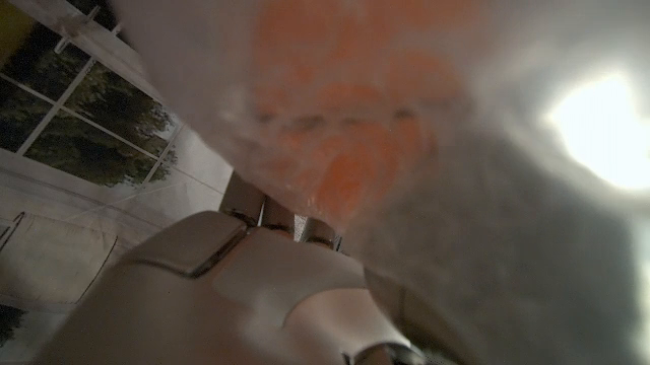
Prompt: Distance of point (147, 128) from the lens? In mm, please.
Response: Estimated at 374 millimetres.

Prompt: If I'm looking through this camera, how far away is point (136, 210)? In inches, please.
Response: Point (136, 210) sits about 15.3 inches away.

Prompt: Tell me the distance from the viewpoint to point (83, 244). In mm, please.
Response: 356 millimetres.

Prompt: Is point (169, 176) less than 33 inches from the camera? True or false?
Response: True

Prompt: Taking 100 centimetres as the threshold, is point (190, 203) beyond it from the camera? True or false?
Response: False

